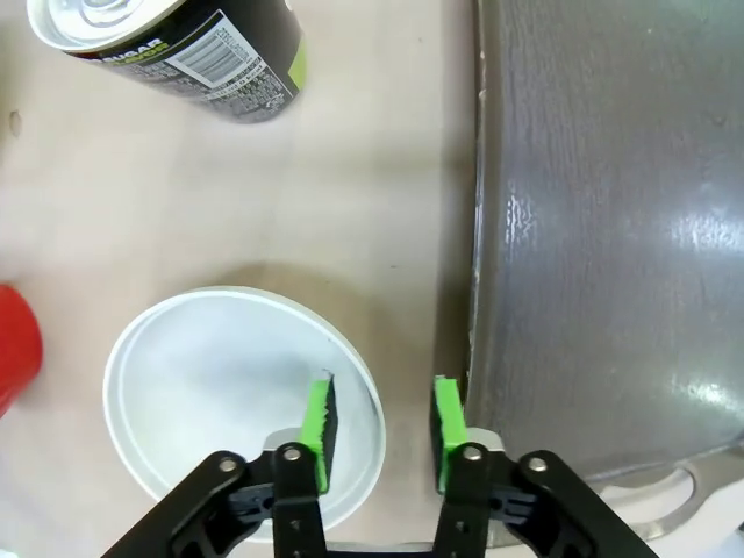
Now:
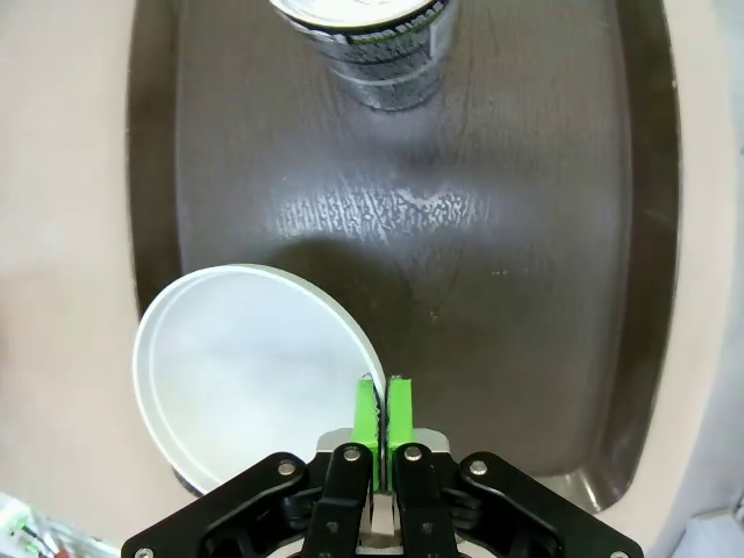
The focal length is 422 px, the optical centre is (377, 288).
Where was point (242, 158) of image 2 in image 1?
[585, 135]
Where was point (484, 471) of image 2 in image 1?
on the gripper
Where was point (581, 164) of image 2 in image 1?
out of view
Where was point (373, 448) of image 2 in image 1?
on the gripper
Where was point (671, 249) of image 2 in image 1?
out of view
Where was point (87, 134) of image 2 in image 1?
[326, 48]
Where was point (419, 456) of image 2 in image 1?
on the gripper
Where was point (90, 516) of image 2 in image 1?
out of view
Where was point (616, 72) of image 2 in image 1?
out of view
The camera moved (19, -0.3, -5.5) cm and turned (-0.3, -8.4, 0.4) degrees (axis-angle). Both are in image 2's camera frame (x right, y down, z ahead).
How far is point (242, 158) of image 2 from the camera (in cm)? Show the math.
Match in image 1: (585, 135)
Lens distortion: too large to triangulate
Depth by eye ≈ 20.8 cm
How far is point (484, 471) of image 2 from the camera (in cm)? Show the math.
Match in image 1: it moves with the camera, so can't triangulate
Depth by eye ≈ 9.4 cm
